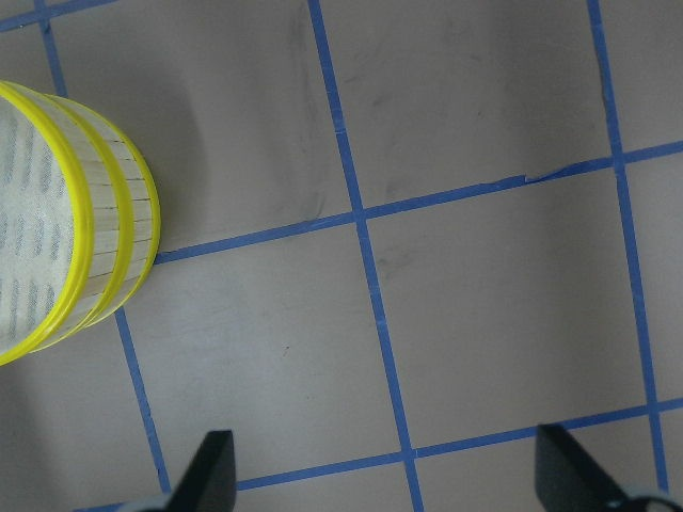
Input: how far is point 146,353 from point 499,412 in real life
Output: ~34.7 cm
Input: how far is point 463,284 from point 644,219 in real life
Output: ~17.2 cm
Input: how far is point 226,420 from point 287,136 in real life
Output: ~28.2 cm
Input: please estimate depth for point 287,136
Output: ~44.6 cm
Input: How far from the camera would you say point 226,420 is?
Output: ~48.6 cm
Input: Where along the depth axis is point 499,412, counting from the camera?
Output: ~47.6 cm
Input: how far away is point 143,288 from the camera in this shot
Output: ~46.9 cm
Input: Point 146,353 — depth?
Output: ~47.9 cm
